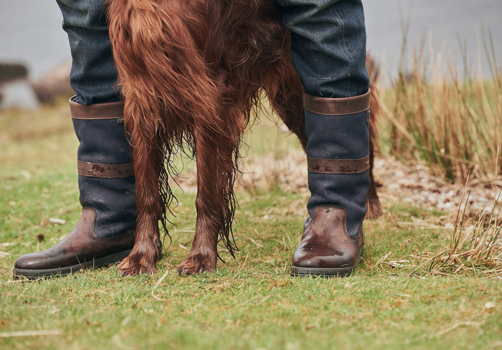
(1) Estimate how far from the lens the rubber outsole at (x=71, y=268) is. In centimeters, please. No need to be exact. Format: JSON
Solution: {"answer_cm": 124}
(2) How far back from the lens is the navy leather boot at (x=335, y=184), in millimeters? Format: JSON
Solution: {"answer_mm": 1212}
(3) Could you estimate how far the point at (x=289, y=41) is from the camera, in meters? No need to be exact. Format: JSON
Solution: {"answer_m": 1.23}
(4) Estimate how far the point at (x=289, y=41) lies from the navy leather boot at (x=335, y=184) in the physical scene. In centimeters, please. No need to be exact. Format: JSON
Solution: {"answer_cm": 27}
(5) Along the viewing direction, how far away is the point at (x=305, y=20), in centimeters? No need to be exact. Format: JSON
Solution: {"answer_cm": 115}
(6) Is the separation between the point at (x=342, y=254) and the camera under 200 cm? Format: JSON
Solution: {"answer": true}
